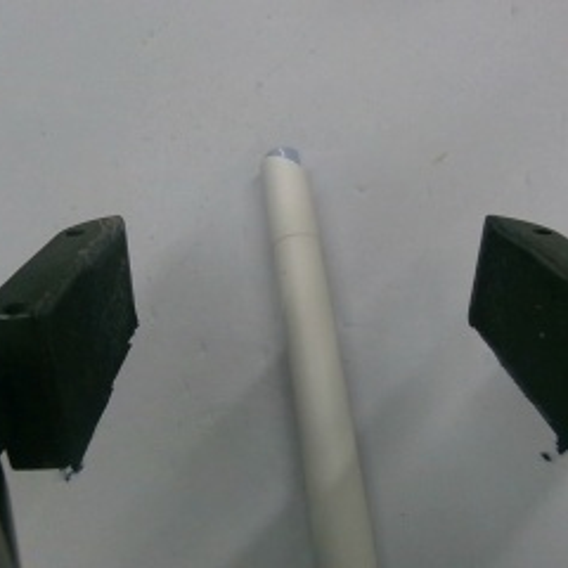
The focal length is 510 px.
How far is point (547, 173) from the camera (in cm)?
13.8
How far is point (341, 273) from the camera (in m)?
0.135
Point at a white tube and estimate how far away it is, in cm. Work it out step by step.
Pixel: (334, 479)
Opposite edges: (292, 363), (339, 356)
Size in the image = √((339 - 292)² + (363 - 356)²) = 48 px
Real size ≈ 1.1 cm
Distance = focal length · real size / size in the image = 510 · 1.1 / 48 = 11.7 cm
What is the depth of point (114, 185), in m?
0.155
